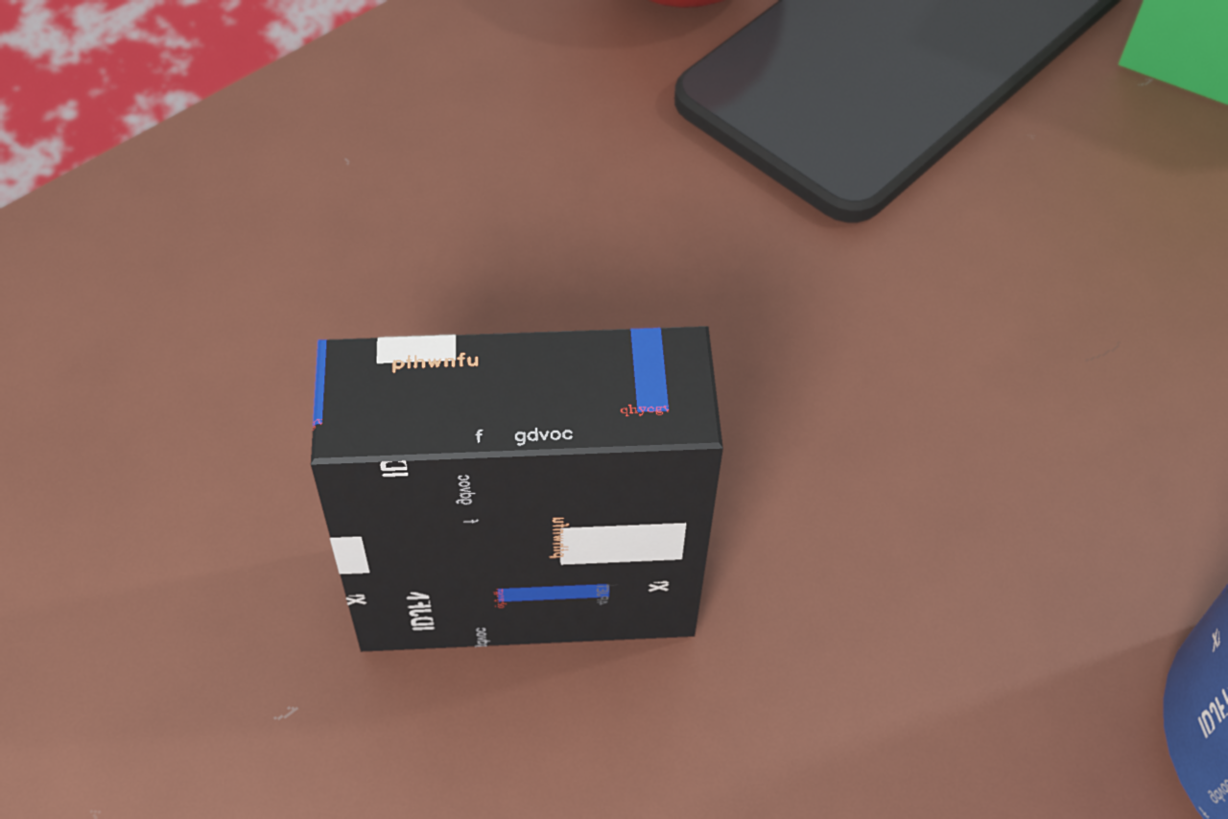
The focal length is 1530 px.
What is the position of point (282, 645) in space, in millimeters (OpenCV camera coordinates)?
(-74, 53, 341)

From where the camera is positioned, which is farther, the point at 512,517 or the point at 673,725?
the point at 673,725

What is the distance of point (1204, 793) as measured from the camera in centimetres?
31.3

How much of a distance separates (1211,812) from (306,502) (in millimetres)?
210

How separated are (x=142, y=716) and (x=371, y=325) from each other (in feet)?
0.373

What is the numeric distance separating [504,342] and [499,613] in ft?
0.223

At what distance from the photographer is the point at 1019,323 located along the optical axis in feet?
1.300

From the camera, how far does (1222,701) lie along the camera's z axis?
0.979 feet

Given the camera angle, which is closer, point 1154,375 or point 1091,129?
point 1154,375

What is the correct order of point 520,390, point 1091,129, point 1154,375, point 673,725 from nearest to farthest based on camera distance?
point 520,390 → point 673,725 → point 1154,375 → point 1091,129

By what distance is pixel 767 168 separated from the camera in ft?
1.375

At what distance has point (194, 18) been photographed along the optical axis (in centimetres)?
153.4

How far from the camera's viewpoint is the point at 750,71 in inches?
17.10

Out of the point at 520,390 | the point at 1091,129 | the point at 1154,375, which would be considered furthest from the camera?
the point at 1091,129

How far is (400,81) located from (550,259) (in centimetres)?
7.9

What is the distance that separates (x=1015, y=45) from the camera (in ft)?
1.452

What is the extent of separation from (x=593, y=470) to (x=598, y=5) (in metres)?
0.222

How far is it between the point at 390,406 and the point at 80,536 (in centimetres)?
11.5

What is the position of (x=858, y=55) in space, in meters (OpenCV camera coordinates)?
(0.070, -0.102, 0.439)

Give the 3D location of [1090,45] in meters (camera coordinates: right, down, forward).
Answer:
(0.142, -0.108, 0.455)

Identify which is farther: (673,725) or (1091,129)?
(1091,129)

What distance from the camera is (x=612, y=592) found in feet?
1.059

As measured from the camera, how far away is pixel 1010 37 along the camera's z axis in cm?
44.4
